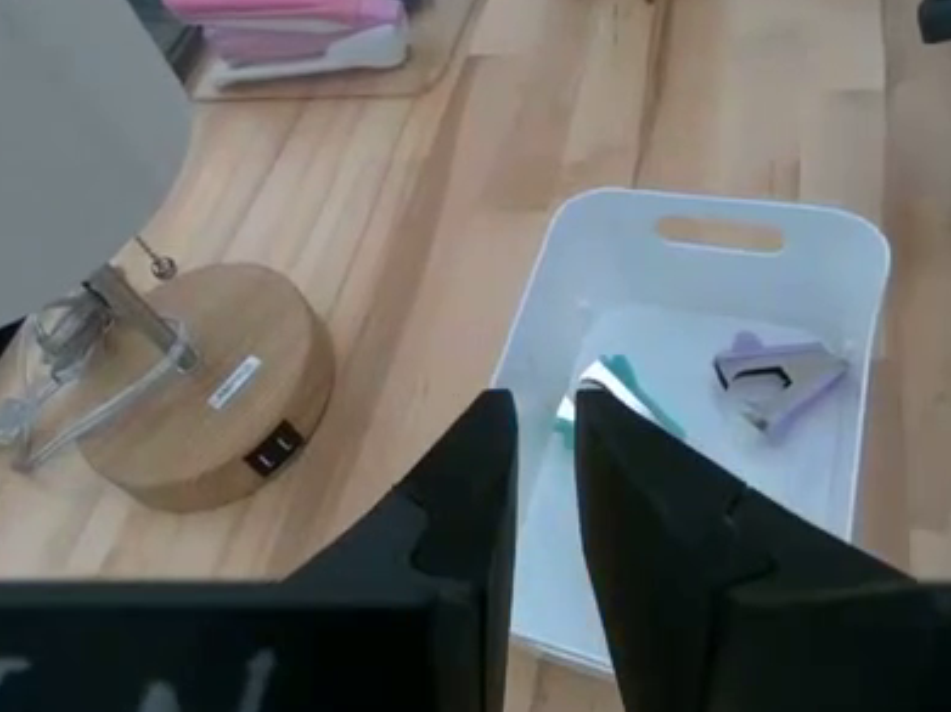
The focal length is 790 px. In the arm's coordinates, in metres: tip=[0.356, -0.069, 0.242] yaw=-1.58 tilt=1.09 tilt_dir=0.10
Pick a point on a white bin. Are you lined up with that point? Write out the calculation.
White bin: pixel (633, 295)
Where the gripper would land if lowered straight down: below the picture
Error right in the picture ≈ 0.026 m
Error up in the picture ≈ 0.210 m
Picture right, in the arm's axes = (cos(yaw), sin(yaw)) = (cos(-1.58), sin(-1.58)) = (-0.009, -1.000)
Picture up, in the arm's axes = (-sin(yaw), cos(yaw)) = (1.000, -0.009)
Move = error right × picture right + error up × picture up = 0.026 × (-0.009, -1.000) + 0.210 × (1.000, -0.009) = (0.210, -0.028) m
Goal = tip + move = (0.356, -0.069) + (0.210, -0.028) = (0.566, -0.097) m
Distance to move = √(0.210² + (-0.028)²) = 0.212 m
Lined up (within 0.02 m)? 0.212 ≥ 0.02, so no
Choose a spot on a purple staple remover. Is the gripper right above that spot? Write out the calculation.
Purple staple remover: pixel (801, 363)
Where the gripper would land if lowered straight down: below the picture
Error right in the picture ≈ 0.096 m
Error up in the picture ≈ 0.158 m
Picture right, in the arm's axes = (cos(yaw), sin(yaw)) = (cos(-1.58), sin(-1.58)) = (-0.009, -1.000)
Picture up, in the arm's axes = (-sin(yaw), cos(yaw)) = (1.000, -0.009)
Move = error right × picture right + error up × picture up = 0.096 × (-0.009, -1.000) + 0.158 × (1.000, -0.009) = (0.157, -0.097) m
Goal = tip + move = (0.356, -0.069) + (0.157, -0.097) = (0.513, -0.166) m
Distance to move = √(0.157² + (-0.097)²) = 0.185 m
Lined up (within 0.02 m)? 0.185 ≥ 0.02, so no
